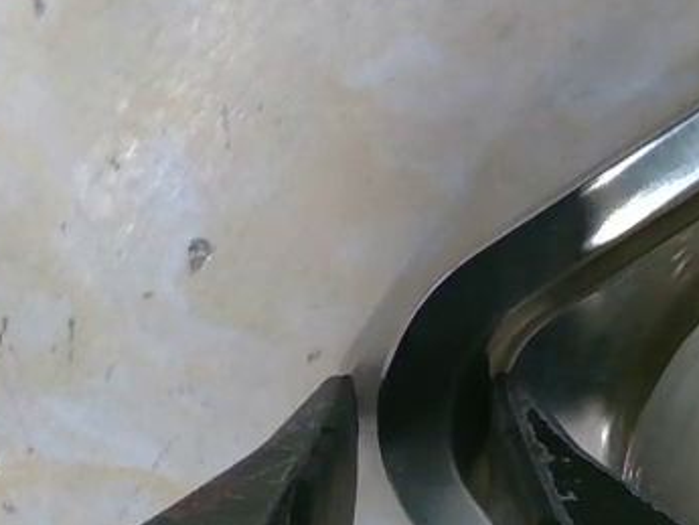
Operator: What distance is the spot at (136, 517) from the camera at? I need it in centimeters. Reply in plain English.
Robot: Seen from the camera, the spot at (136, 517) lies at a depth of 17 centimeters.
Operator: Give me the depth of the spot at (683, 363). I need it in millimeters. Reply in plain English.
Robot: The spot at (683, 363) sits 137 millimeters from the camera.
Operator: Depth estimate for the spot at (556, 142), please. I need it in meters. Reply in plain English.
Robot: From the lens, the spot at (556, 142) is about 0.13 meters away.
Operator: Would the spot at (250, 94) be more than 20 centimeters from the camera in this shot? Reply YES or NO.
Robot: NO
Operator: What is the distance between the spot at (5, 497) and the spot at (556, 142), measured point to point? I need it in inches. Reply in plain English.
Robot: The actual distance between the spot at (5, 497) and the spot at (556, 142) is close to 5 inches.
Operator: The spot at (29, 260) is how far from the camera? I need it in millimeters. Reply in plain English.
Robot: In camera coordinates, the spot at (29, 260) has a depth of 150 millimeters.
